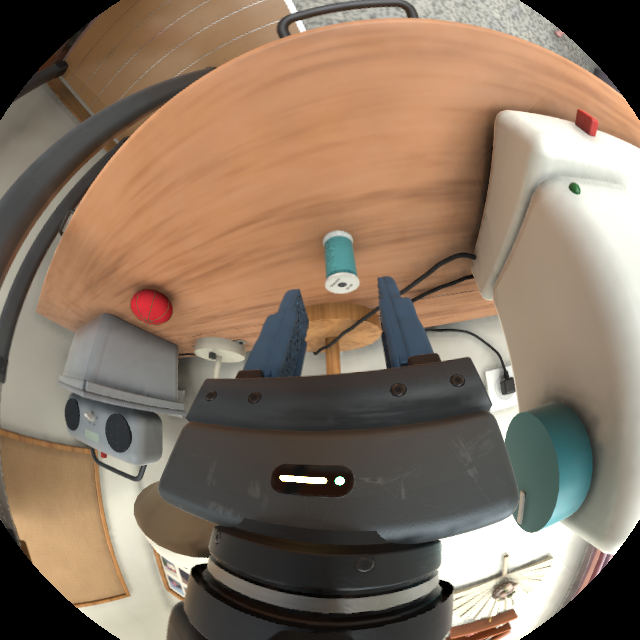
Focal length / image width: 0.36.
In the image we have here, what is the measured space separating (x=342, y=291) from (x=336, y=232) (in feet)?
0.177

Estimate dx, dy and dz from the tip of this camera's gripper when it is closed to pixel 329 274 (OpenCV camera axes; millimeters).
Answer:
(-7, -24, 30)

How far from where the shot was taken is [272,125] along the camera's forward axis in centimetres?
10.2

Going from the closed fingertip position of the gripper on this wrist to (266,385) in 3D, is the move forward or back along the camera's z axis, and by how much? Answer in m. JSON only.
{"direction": "back", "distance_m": 0.082}

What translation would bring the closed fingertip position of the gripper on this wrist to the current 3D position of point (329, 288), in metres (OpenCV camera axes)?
(-0.006, -0.014, 0.039)

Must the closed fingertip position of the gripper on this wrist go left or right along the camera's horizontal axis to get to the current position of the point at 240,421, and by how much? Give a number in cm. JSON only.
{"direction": "left", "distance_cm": 3.8}

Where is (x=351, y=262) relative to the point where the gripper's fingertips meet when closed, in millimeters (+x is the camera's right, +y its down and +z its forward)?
(12, -35, 31)

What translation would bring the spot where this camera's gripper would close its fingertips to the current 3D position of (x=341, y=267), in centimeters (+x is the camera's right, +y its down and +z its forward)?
(0.3, -2.9, 2.5)

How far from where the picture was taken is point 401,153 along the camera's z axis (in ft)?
0.396

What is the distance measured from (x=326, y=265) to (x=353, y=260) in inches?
0.92

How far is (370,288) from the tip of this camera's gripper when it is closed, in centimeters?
14.7

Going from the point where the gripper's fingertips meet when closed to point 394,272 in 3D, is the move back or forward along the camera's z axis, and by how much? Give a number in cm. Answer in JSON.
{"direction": "forward", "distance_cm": 10.3}

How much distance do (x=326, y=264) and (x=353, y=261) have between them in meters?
0.023

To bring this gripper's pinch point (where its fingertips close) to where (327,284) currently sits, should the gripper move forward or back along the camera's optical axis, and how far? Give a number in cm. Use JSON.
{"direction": "forward", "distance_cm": 3.4}

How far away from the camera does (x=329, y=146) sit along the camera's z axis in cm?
11.9

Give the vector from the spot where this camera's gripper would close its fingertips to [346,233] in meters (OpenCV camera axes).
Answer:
(0.010, -0.065, 0.043)

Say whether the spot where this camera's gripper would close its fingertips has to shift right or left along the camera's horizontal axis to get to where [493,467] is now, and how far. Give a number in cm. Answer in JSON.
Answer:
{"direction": "right", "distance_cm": 2.3}

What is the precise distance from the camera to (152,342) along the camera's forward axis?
0.402 m

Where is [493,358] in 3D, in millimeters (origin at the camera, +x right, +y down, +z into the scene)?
(358, 79, 369)

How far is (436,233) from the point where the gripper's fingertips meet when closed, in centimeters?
13.0
